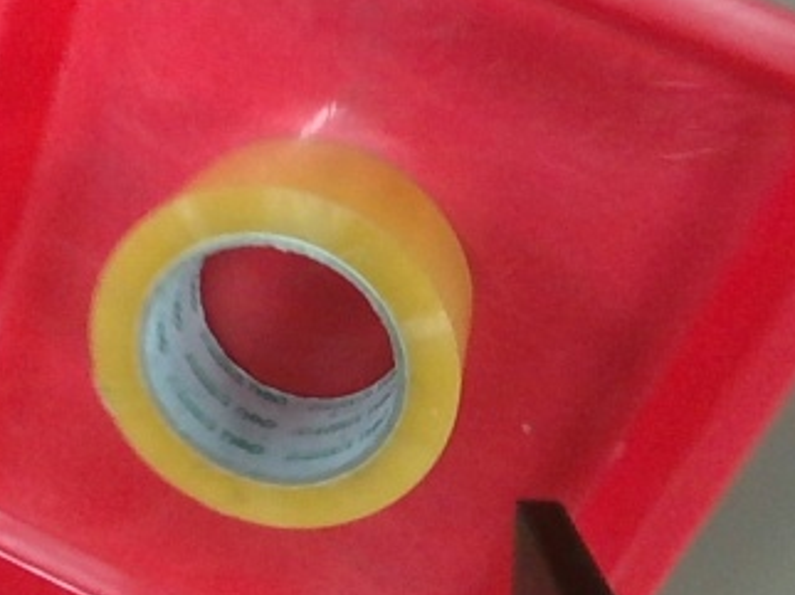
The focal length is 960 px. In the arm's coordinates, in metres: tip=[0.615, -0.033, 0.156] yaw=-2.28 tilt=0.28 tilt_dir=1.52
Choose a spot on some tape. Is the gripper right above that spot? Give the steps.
Tape: at (267, 455)
Where the gripper would land: (349, 281)
Error right in the picture ≈ -0.028 m
Error up in the picture ≈ -0.067 m
Picture right, in the arm's axes = (cos(yaw), sin(yaw)) = (cos(-2.28), sin(-2.28)) = (-0.651, -0.759)
Picture up, in the arm's axes = (-sin(yaw), cos(yaw)) = (0.759, -0.651)
Move = error right · picture right + error up · picture up = -0.028 · (-0.651, -0.759) + (-0.067) · (0.759, -0.651) = (-0.033, 0.065) m
New position = tip + move = (0.615, -0.033) + (-0.033, 0.065) = (0.582, 0.032) m
Length of the move = √((-0.033)² + 0.065²) = 0.073 m
Lined up (within 0.02 m)? 0.073 ≥ 0.02, so no
